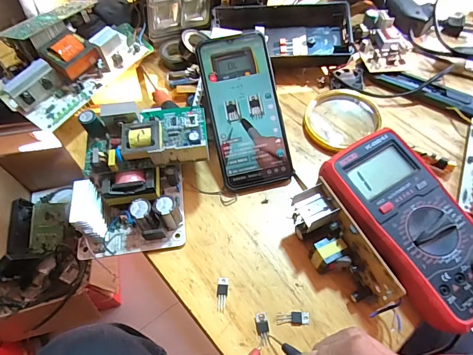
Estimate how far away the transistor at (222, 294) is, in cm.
32.9
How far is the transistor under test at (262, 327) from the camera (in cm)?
31.2
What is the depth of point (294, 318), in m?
0.31
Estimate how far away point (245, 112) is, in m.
0.37
